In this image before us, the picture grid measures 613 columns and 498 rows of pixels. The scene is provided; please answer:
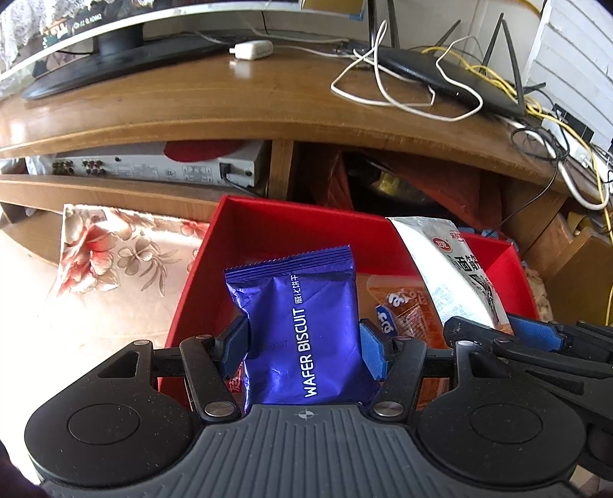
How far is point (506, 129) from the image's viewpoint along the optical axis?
0.280m

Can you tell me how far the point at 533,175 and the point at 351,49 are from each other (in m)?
0.331

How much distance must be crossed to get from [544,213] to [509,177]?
0.358ft

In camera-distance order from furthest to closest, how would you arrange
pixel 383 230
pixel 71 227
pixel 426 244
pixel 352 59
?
pixel 352 59 → pixel 71 227 → pixel 383 230 → pixel 426 244

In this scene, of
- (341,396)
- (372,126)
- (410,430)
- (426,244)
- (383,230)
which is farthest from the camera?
(383,230)

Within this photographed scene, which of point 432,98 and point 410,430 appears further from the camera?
point 432,98

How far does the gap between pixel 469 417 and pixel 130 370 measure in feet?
0.328

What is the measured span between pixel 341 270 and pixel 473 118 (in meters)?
0.282

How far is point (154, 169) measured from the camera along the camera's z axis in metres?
0.273

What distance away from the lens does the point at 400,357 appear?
8.7 centimetres

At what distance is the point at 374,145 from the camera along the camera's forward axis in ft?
0.699

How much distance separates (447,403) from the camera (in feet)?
0.189

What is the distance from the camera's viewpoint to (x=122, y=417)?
4.9 cm

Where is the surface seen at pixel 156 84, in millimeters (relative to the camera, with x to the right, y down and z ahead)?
(-170, -198, 250)

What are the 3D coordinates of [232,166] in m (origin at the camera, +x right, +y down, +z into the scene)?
(-0.074, -0.092, 0.272)

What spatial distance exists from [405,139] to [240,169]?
0.526ft

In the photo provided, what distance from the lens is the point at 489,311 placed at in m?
0.133

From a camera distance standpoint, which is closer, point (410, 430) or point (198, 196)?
point (410, 430)

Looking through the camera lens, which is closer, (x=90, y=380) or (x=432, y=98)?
(x=90, y=380)

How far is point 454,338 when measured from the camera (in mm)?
135

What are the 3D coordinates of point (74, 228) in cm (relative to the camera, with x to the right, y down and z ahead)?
(-28.0, -3.5, 26.2)

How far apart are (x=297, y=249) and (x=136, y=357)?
19.1 cm

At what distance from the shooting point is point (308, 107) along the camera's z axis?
218 mm
